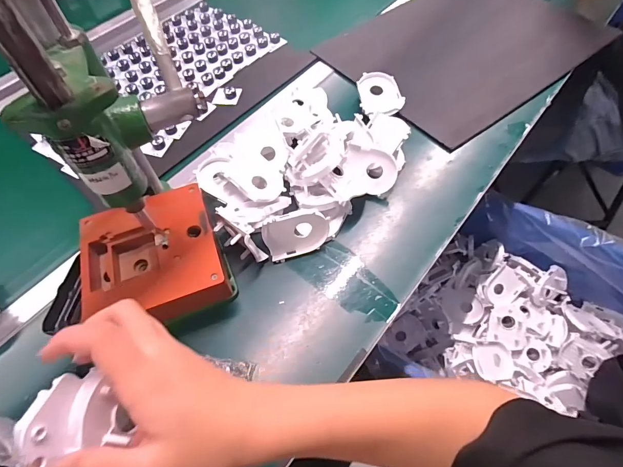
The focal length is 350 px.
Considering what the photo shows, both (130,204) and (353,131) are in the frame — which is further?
(353,131)

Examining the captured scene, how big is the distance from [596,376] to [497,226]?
0.973 ft

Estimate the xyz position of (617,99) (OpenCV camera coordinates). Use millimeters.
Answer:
(660, -291, 794)

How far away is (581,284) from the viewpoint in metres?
0.708

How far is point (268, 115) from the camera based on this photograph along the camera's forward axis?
56.0 cm

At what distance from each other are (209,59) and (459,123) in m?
0.483

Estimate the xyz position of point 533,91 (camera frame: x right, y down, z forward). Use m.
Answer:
(0.365, -0.234, 0.598)

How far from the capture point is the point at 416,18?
30.38 inches

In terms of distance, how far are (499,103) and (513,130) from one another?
60 millimetres

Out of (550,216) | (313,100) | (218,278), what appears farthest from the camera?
(550,216)

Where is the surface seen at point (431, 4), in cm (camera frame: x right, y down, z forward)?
(26.1, -50.2, 78.4)

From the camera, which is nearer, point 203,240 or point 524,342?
point 203,240

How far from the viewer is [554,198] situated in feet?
5.373

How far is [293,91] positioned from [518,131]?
371 mm

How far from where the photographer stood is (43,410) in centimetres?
17.5

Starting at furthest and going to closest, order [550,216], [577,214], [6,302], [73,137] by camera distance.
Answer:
[577,214] → [550,216] → [6,302] → [73,137]

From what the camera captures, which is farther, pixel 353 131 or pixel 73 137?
pixel 353 131

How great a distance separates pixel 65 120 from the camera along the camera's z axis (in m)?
0.230

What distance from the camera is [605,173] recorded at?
53.09 inches

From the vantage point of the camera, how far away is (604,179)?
135.6 centimetres

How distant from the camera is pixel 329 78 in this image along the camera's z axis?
0.654 metres

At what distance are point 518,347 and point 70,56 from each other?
0.798 metres

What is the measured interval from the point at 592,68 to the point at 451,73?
1.410 feet
